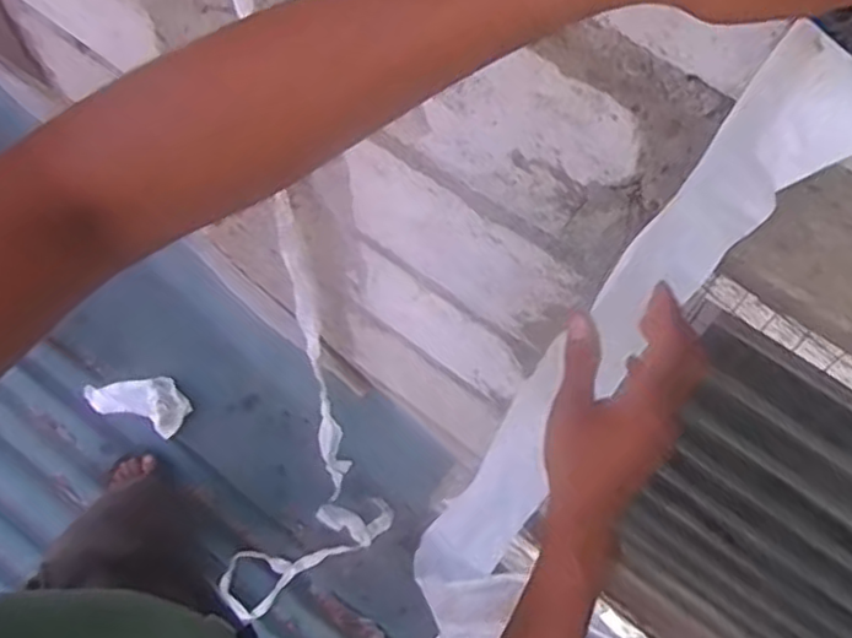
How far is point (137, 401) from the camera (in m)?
1.451
